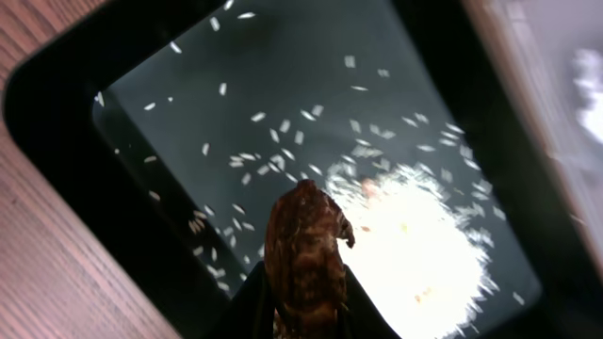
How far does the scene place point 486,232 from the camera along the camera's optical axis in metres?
0.18

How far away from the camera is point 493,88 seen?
6.55 inches

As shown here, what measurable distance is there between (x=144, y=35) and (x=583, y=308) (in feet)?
0.94

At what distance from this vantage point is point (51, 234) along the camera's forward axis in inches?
6.85

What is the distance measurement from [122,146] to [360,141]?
12.9cm

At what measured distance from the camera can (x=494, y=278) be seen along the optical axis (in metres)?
0.19

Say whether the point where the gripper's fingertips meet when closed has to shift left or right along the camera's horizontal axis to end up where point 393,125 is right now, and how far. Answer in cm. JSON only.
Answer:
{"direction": "right", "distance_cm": 5.1}

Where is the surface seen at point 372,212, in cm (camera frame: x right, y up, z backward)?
(4.0, -2.4, -17.4)

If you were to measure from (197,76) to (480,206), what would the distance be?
175 millimetres

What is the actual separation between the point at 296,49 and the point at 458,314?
7.32 inches

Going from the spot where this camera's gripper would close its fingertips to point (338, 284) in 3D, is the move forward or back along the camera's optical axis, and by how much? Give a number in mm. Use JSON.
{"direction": "back", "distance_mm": 19}

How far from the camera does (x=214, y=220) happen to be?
0.568 ft

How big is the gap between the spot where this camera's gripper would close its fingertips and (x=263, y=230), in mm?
83

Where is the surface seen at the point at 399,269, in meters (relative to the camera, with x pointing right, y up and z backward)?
(0.057, -0.059, -0.180)

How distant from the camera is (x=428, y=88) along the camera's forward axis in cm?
16.4

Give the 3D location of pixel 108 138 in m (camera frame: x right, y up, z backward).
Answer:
(-0.103, 0.017, -0.162)

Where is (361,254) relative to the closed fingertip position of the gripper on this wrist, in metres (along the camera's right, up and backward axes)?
(0.035, -0.015, -0.082)

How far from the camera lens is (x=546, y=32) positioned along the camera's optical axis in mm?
156

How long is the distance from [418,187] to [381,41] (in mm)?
82

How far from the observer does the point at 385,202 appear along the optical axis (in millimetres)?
174

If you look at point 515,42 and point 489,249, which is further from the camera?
point 489,249

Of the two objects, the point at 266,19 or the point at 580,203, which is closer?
the point at 266,19

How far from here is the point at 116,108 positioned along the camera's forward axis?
6.30 inches

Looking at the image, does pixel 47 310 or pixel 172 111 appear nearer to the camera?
pixel 172 111

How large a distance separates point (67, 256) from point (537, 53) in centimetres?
28.5
